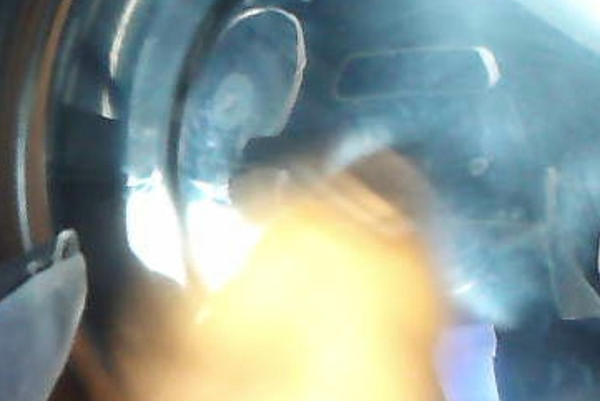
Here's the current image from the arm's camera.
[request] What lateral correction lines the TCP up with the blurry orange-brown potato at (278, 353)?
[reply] 15 millimetres left
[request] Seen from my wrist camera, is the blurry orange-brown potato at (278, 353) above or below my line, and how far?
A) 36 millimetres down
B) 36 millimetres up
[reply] A)
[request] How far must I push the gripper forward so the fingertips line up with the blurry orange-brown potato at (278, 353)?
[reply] 17 millimetres
